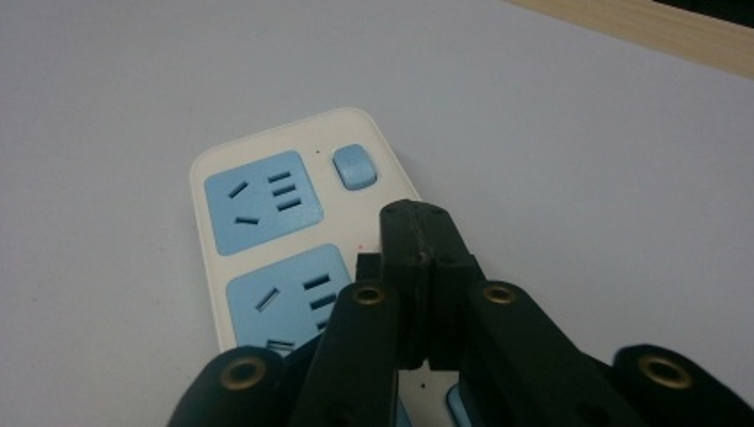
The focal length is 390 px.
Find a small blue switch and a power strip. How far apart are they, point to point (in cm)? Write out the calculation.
Small blue switch: at (352, 161), depth ≈ 13.2 cm
Power strip: at (294, 185), depth ≈ 13.0 cm
Gap in the image plane ≈ 2.1 cm
Depth gap = 13.2 − 13.0 = 0.2 cm
Distance = √(gap in the image plane² + depth gap²) = √(2.1² + 0.2²) = 2.1 cm
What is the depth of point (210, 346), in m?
0.128
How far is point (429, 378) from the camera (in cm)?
7.8
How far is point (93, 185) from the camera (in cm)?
17.1
